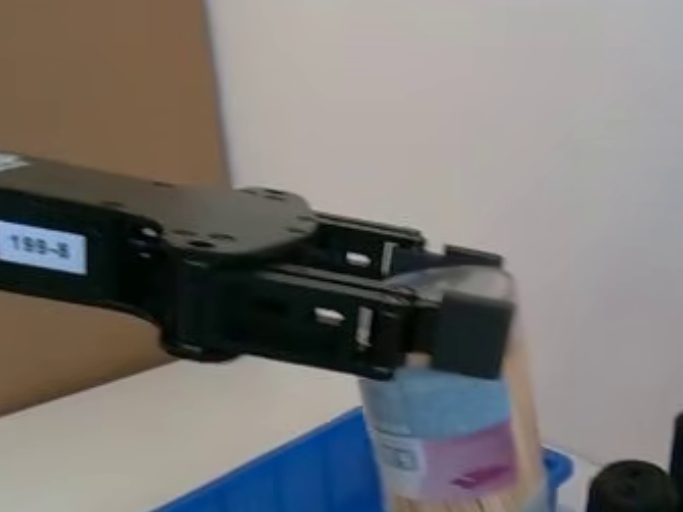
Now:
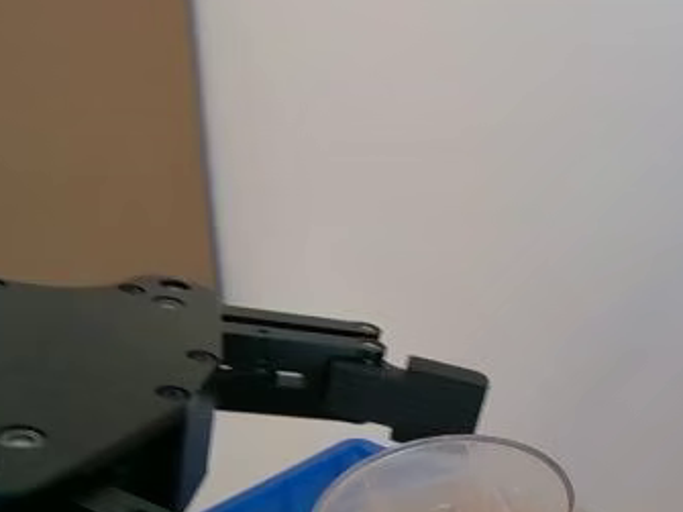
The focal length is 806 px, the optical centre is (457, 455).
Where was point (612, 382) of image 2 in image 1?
[604, 335]
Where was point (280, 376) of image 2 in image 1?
[349, 258]
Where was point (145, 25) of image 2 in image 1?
[172, 56]
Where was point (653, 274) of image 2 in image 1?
[632, 234]
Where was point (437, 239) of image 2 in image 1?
[442, 224]
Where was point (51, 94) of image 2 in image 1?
[94, 121]
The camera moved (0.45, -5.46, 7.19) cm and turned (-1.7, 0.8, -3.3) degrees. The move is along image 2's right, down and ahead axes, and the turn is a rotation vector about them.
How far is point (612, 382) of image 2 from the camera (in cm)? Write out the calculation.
Same point in image 1: (604, 335)
Lens distortion: small
With the camera's turn undone = (604, 335) rotated by (1.7, -0.8, 3.3) degrees = (600, 319)
Shift in y = 319 - 382 = -63 px
Pixels from centre = 319 - 455 = -136 px
Depth = (focal length * move down - pixels from centre * move ahead) / shift = (806 * (-5.46) - (-136) * 7.19) / (-63) = (-4400.76 - (-977.84)) / (-63) = -3422.92 / (-63) = 54.3 cm
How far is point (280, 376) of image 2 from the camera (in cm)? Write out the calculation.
Same point in image 1: (349, 258)
Lens distortion: small
With the camera's turn undone = (349, 258) rotated by (1.7, -0.8, 3.3) degrees = (349, 226)
Shift in y = 226 - 376 = -150 px
Pixels from centre = 226 - 455 = -229 px
Depth = (focal length * move down - pixels from centre * move ahead) / shift = (806 * (-5.46) - (-229) * 7.19) / (-150) = (-4400.76 - (-1646.51)) / (-150) = -2754.25 / (-150) = 18.4 cm
